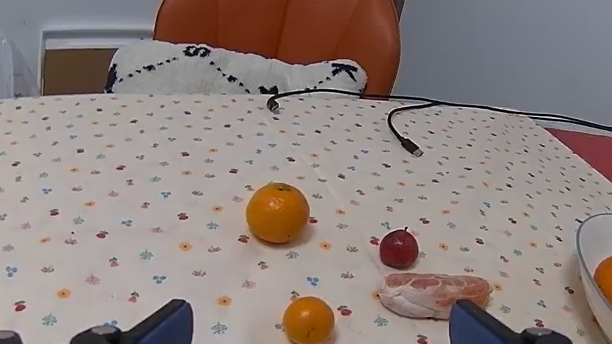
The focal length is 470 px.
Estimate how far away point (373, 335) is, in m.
0.24
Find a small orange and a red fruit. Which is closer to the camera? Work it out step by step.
Small orange: at (308, 318), depth ~ 22.0 cm
Red fruit: at (398, 247), depth ~ 29.1 cm
Compare the depths: 22.0 < 29.1
Answer: small orange
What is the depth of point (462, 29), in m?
1.47
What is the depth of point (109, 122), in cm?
39.5
